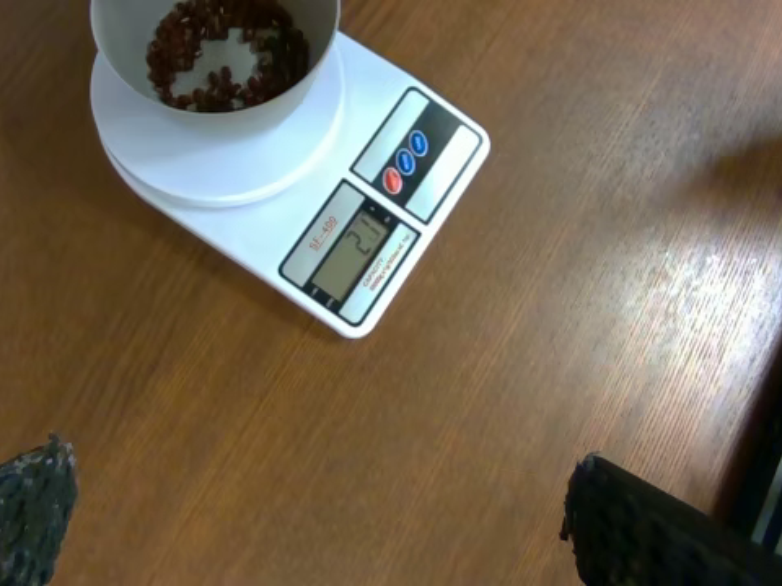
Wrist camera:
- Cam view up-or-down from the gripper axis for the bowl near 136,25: up
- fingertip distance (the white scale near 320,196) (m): 0.23
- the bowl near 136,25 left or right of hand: left
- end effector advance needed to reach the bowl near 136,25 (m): 0.25
